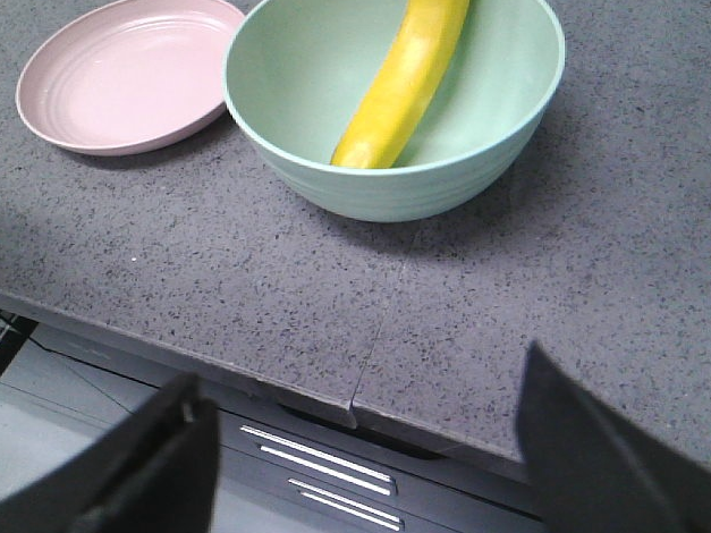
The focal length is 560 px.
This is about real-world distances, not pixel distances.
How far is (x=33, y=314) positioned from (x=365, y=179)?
25.6cm

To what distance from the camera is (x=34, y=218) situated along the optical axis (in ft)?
1.318

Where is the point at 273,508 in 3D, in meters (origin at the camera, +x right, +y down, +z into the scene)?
(-0.152, 0.451, 1.056)

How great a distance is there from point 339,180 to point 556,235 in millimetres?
153

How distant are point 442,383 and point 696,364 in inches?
5.25

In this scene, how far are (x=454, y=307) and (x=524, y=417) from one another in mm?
226

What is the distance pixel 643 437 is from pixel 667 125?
1.222ft

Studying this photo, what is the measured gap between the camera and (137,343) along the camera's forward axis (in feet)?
1.136

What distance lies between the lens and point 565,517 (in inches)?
3.61

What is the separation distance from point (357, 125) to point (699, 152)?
0.748 ft

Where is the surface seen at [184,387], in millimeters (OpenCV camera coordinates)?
(-31, 22, 103)

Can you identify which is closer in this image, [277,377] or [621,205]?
[277,377]

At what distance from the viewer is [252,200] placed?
1.281 ft

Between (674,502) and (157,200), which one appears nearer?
(674,502)

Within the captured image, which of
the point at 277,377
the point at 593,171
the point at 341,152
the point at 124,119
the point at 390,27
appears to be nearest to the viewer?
the point at 277,377

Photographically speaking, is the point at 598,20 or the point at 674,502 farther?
the point at 598,20

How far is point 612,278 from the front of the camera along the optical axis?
1.087ft

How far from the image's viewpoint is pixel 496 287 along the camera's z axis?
13.23 inches

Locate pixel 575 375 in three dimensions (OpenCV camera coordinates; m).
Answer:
(0.118, 0.059, 0.303)

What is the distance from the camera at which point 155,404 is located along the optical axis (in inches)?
3.84

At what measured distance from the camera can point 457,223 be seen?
1.191ft

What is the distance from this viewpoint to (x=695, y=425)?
284 mm

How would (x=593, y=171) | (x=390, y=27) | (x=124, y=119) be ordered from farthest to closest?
1. (x=124, y=119)
2. (x=390, y=27)
3. (x=593, y=171)
